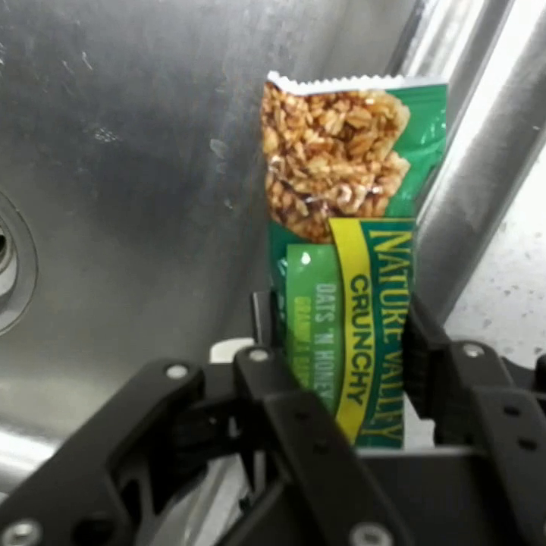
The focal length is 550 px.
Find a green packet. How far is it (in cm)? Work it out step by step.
Position in the image: (350, 275)
Endpoints: (287, 328), (402, 333)
Span in pixels = sqrt((402 - 287)**2 + (333 - 328)**2) = 115 px
True span ~ 3.0 cm
Depth = focal length * true span / span in pixels = 550 * 3.0 / 115 = 14.3 cm
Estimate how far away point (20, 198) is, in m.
0.320
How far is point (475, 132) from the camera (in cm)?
17.2
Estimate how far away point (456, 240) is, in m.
0.185
